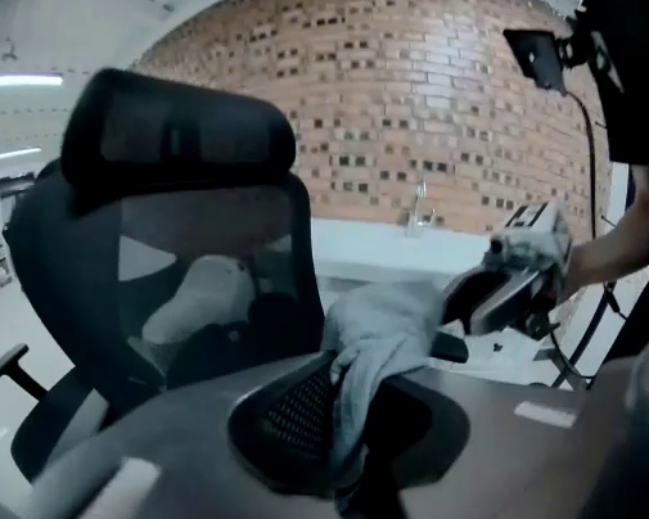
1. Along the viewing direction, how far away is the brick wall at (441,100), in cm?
About 65.7 cm.
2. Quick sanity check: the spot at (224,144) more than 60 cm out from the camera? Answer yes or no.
No.
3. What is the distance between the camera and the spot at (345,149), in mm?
Looks like 859 mm.
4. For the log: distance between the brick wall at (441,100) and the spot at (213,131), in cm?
Roughly 98.2 cm in a straight line.
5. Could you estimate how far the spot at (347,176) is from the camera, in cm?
Somewhere near 90.1 cm.
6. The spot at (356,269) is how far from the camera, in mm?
508 mm or so.
